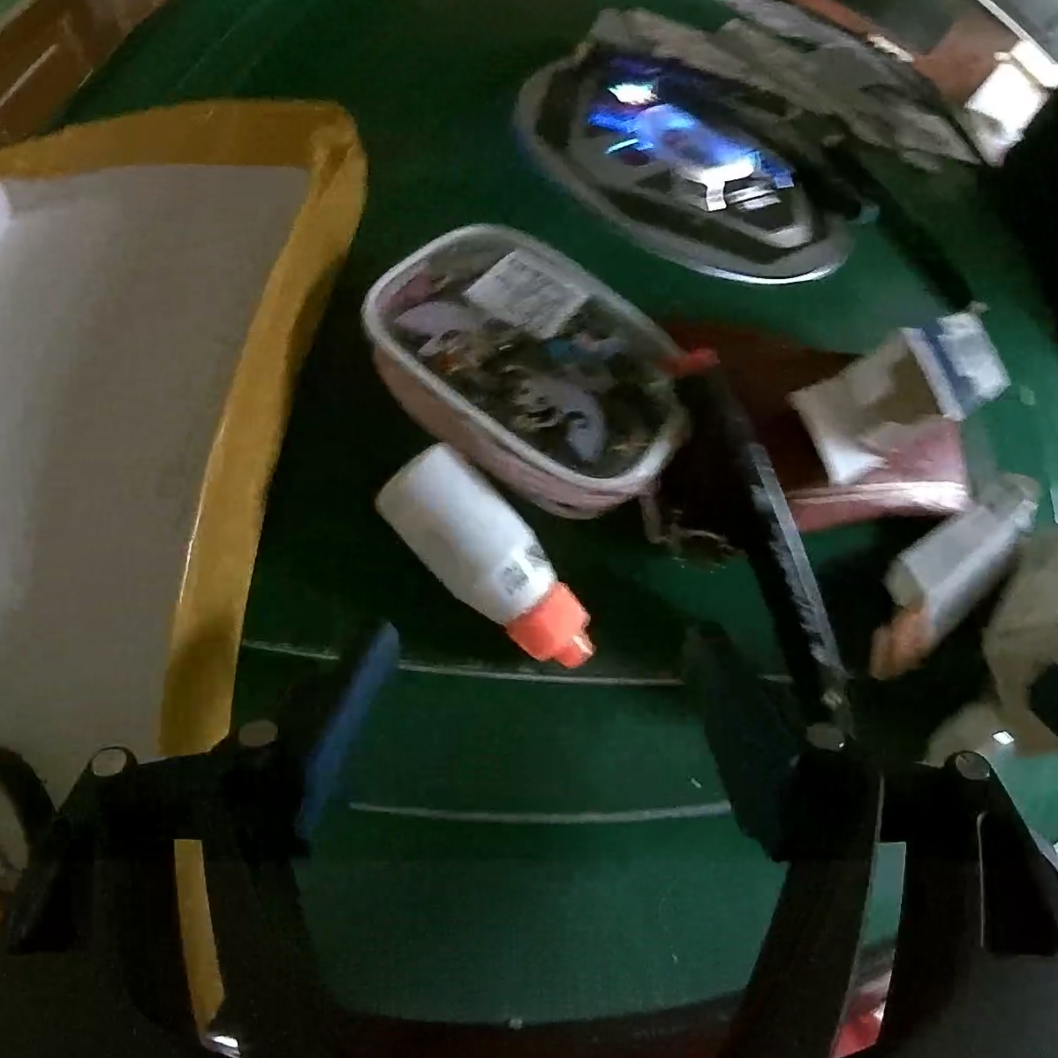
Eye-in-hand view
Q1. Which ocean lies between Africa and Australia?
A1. The Indian Ocean lies between Africa and Australia.

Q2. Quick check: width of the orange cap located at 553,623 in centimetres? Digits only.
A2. 1.9

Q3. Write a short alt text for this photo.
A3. A black gripper reaches over a green surface holding a white bottle, a pink container of small items and other clutter.

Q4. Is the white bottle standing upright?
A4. No, it's lying on its side.

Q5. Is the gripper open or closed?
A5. The gripper is open, with a wide gap between its two fingers.

